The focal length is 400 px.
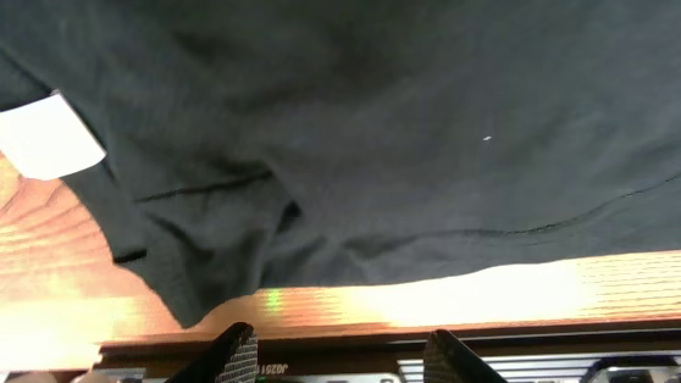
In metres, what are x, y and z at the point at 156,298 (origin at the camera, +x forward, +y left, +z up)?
(0.250, 0.117, -0.068)

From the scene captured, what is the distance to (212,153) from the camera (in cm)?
14.0

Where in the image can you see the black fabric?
[415,117]

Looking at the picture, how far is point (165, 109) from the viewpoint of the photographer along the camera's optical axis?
130 mm

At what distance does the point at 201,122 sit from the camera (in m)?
0.13

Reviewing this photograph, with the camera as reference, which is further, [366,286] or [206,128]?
[366,286]

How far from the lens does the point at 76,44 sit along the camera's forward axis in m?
0.12

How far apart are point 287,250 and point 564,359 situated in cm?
20.2

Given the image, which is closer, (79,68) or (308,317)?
(79,68)

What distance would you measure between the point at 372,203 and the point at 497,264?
0.07 m

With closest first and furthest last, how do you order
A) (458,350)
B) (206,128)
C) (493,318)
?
(458,350), (206,128), (493,318)

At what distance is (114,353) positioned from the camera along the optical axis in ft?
1.07

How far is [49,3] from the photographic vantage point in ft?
0.35

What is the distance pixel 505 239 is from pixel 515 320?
0.11 meters

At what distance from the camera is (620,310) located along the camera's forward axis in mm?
234

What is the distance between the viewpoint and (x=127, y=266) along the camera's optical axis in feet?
0.66

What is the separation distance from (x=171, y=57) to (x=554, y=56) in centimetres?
10.9

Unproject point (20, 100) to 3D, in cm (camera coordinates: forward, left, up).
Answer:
(13.3, 10.7, 3.0)
